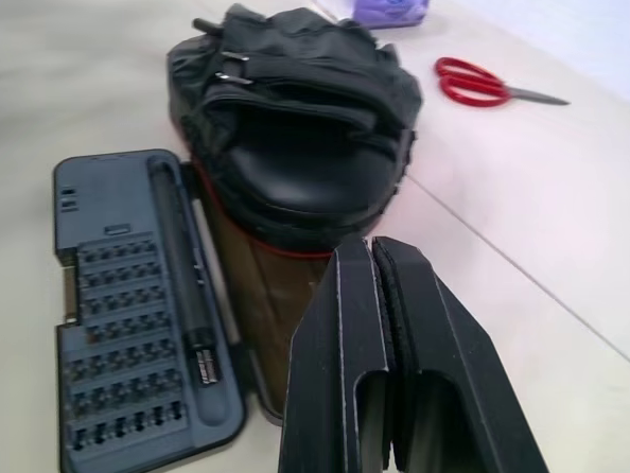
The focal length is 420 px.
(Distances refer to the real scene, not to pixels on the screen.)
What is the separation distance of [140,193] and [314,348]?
24.7 centimetres

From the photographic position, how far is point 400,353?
0.206ft

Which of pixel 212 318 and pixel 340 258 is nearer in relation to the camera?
pixel 340 258

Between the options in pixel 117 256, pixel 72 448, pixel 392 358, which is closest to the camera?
pixel 392 358

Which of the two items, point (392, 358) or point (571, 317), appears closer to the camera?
point (392, 358)

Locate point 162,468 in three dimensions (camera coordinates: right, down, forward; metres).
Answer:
(-0.068, 0.104, 0.187)

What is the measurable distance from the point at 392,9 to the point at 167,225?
42.3 centimetres

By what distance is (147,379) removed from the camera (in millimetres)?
202

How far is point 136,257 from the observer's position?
24.5cm

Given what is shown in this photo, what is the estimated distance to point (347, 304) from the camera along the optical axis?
0.068 meters

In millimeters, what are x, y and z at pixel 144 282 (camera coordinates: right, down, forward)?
(-97, 26, 236)

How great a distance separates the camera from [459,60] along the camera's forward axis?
1.634 feet

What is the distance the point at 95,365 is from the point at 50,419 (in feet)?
0.095

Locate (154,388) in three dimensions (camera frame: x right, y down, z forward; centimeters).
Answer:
(-7.7, 7.3, 20.0)

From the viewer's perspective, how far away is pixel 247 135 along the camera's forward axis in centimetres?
23.5

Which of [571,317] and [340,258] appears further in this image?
[571,317]

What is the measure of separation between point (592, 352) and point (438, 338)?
0.282 meters

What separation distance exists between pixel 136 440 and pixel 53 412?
45 millimetres

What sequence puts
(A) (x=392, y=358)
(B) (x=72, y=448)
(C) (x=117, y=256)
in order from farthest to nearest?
(C) (x=117, y=256), (B) (x=72, y=448), (A) (x=392, y=358)

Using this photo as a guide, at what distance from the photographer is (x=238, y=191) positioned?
236 mm

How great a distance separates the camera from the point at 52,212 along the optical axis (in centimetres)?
26.4

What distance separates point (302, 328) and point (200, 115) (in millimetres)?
203

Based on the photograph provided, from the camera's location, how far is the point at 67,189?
0.267 metres
